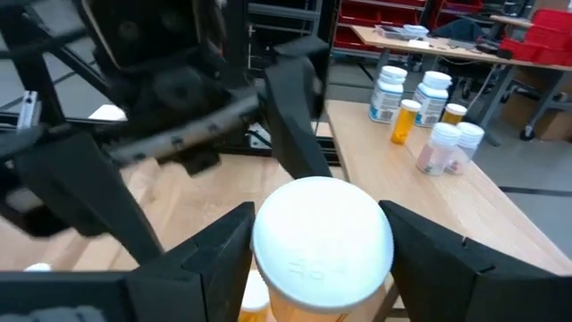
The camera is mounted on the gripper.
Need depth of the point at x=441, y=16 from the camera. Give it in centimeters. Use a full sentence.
The point at x=441, y=16 lies at roughly 367.4 cm from the camera.
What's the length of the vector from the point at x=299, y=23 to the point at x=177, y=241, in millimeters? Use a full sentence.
The distance of the point at x=299, y=23 from the point at x=177, y=241 is about 4170 mm.
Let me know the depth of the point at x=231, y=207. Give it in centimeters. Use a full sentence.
The point at x=231, y=207 lies at roughly 49.0 cm from the camera.
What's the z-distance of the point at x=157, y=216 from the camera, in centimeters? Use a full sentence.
The point at x=157, y=216 sits 45.3 cm from the camera.
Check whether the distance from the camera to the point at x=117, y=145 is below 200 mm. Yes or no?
yes
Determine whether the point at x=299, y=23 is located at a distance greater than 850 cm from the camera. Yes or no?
no
